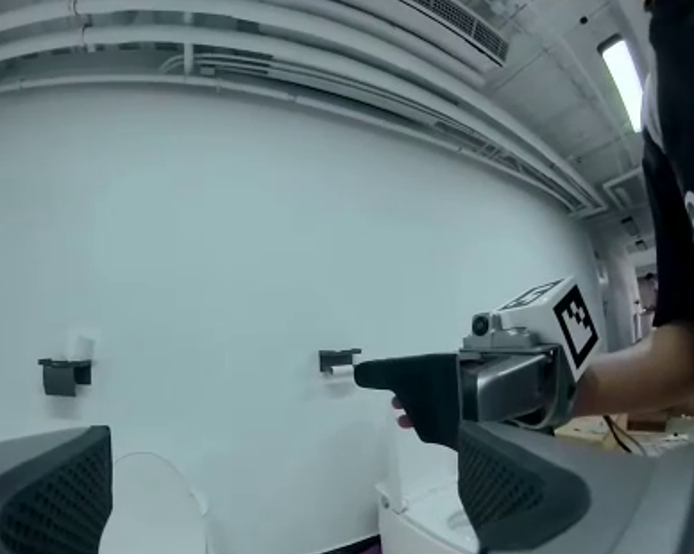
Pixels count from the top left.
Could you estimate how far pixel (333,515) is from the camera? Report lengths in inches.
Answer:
~40.1 in
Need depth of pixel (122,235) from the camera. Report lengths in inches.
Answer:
~35.3 in
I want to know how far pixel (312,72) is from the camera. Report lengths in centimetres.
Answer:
~137.8 cm
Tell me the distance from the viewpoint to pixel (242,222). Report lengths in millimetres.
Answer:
~1176 mm
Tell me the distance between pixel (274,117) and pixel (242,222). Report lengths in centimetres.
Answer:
~73.3 cm
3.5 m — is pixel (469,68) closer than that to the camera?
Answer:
Yes
